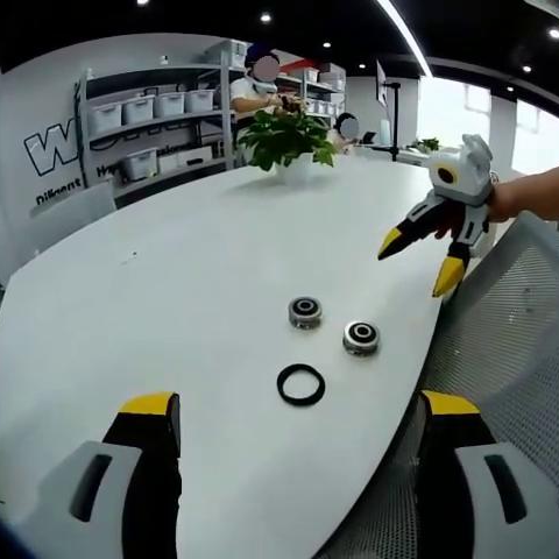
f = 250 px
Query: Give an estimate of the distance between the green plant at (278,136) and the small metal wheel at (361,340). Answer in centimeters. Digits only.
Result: 78.5
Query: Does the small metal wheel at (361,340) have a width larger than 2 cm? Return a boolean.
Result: true
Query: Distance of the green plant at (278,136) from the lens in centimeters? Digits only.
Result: 76.1
